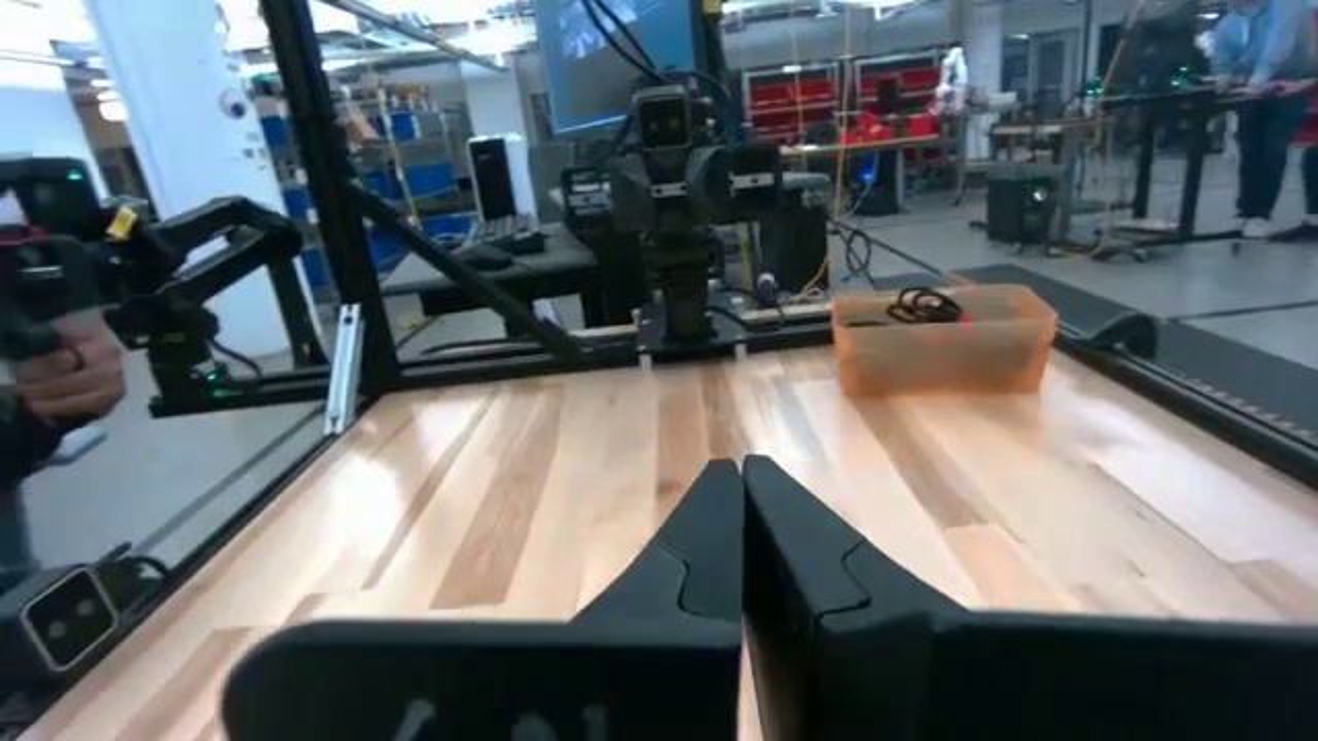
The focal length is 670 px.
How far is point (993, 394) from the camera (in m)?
0.594
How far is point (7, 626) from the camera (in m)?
0.343
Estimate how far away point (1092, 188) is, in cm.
418.4
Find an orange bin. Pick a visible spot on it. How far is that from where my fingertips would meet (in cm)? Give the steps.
Where the fingertips would meet: at (731, 487), depth ≈ 10.9 cm
Orange bin: at (977, 357), depth ≈ 58.4 cm
Forward = object depth − fingertip depth = 58.4 − 10.9 = 47.5 cm
Right of the fingertips ≈ 26.1 cm
Down from the fingertips ≈ -3.3 cm
Distance = √(forward² + right² + down²) = √(47.5² + 26.1² + (-3.3)²) = 54.3 cm
